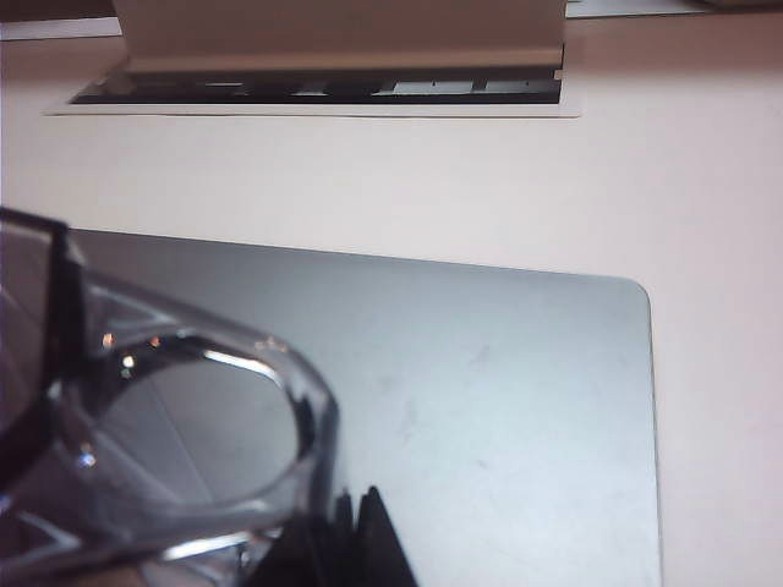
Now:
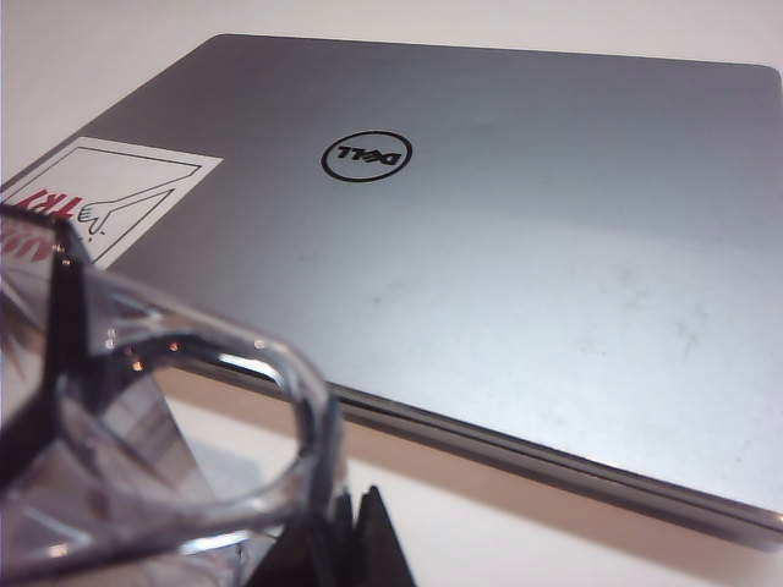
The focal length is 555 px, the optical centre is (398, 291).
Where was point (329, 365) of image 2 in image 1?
out of view
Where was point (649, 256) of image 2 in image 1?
out of view
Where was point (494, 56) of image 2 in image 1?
[302, 263]
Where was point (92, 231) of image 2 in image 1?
out of view
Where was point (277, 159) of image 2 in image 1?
out of view
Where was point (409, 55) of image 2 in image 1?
[197, 261]
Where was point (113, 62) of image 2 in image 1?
out of view
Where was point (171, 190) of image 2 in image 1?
out of view
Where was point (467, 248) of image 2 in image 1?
out of view
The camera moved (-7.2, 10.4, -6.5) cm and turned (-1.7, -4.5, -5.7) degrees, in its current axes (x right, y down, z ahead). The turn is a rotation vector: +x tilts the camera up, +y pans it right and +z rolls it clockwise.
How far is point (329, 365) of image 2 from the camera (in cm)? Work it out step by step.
In image 1: out of view, so can't triangulate
Depth ≈ 16.6 cm
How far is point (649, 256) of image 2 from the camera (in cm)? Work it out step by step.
In image 1: out of view, so can't triangulate
Depth ≈ 18.2 cm
